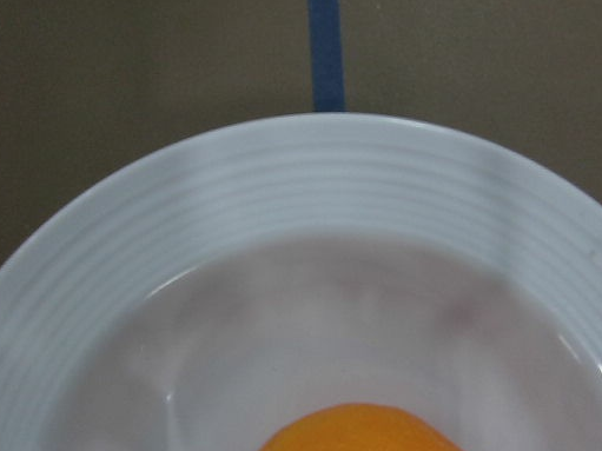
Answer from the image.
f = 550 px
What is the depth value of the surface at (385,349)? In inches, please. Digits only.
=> 6.4
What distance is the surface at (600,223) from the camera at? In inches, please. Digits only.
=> 5.5
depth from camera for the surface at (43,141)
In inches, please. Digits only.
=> 7.0
